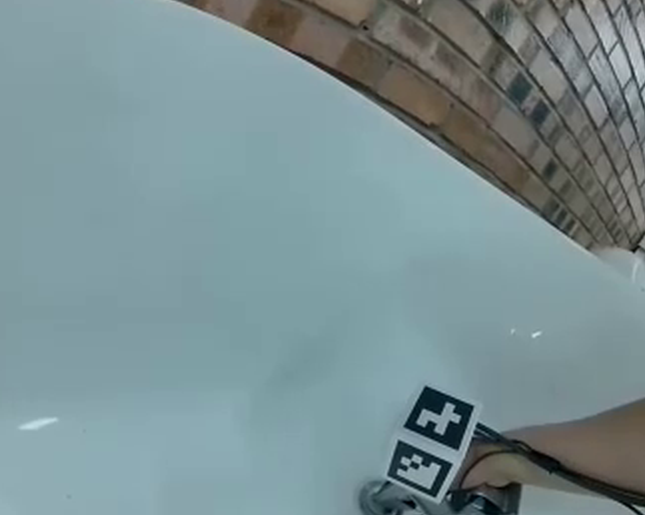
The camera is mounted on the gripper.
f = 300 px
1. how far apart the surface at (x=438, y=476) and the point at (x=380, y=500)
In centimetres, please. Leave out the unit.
15.2
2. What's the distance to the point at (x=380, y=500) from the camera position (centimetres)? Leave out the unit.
28.9
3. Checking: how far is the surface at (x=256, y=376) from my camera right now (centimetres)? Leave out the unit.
38.9
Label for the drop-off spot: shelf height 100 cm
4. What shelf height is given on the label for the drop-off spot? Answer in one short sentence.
The label gives a shelf height of 100 cm.
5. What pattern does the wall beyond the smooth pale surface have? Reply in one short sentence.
It has a pattern of rectangular bricks or tiles in brown, tan and grey tones.
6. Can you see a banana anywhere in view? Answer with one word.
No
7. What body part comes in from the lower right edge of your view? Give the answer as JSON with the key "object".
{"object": "arm"}
